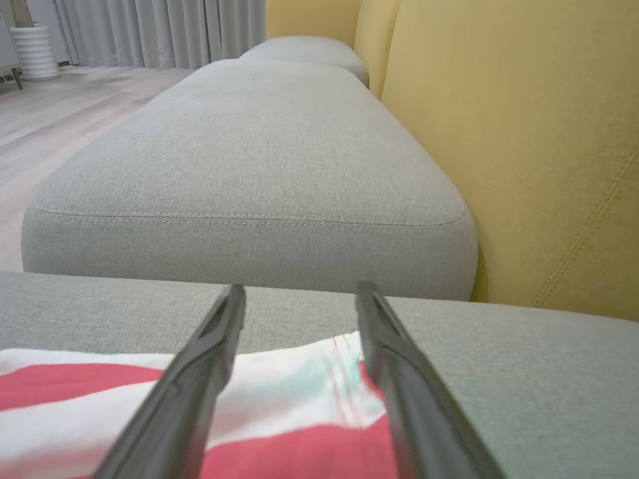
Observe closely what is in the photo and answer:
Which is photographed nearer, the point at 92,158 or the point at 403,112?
the point at 92,158

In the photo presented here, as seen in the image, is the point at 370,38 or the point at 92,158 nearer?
the point at 92,158

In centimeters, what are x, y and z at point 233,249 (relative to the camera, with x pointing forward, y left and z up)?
(35.3, 9.4, -1.1)

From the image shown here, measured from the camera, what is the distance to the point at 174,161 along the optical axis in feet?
1.307

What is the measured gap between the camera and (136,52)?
3061mm

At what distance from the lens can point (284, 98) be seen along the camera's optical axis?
0.664m

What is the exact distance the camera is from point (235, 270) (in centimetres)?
35.4

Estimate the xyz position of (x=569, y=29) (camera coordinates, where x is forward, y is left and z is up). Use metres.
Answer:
(0.341, -0.244, 0.205)

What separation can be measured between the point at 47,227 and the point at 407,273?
1.324 ft

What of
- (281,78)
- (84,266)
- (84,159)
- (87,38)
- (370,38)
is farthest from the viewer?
(87,38)

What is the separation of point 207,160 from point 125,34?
11.657 feet

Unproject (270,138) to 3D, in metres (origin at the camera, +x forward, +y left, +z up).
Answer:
(0.466, 0.069, 0.141)

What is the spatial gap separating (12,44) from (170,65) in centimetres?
128.2

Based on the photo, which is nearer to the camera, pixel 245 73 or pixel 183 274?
pixel 183 274

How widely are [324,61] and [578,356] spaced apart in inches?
57.26

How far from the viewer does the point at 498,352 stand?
18.7 centimetres

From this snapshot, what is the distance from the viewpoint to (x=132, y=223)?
0.342 metres

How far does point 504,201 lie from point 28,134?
1.997m

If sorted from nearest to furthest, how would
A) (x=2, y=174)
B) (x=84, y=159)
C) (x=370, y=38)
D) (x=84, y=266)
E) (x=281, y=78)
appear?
1. (x=84, y=266)
2. (x=84, y=159)
3. (x=281, y=78)
4. (x=2, y=174)
5. (x=370, y=38)

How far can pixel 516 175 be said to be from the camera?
1.301 feet

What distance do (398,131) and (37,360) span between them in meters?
0.591

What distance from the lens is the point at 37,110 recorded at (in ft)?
5.986

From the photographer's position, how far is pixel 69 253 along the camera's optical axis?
336 millimetres
